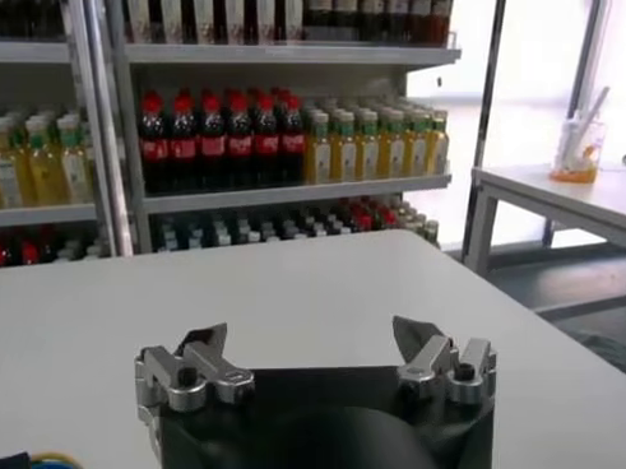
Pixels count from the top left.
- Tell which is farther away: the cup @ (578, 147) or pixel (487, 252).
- pixel (487, 252)
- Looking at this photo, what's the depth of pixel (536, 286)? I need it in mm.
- 2152 millimeters
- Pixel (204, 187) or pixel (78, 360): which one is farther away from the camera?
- pixel (204, 187)
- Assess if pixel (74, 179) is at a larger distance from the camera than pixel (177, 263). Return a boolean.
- true
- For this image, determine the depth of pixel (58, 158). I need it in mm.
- 974 millimeters
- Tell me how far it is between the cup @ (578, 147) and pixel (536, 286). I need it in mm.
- 1366 millimeters
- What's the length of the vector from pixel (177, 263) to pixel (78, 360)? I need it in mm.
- 201 millimeters
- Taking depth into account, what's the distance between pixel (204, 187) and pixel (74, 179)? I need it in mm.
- 309 millimeters
